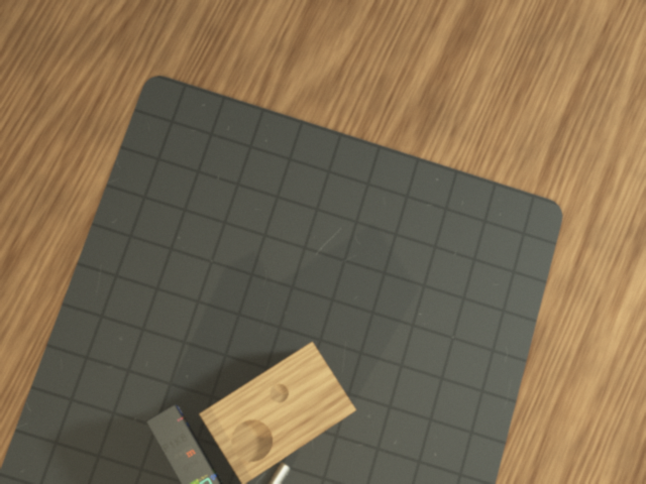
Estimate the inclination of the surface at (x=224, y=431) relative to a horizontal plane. 0°.
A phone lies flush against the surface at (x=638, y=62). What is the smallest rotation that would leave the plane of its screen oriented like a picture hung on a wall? 90°.
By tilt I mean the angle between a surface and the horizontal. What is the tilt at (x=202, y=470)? 0°.
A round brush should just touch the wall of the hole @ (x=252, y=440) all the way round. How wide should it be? 0.04 m.
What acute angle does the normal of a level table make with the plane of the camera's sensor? 77°.
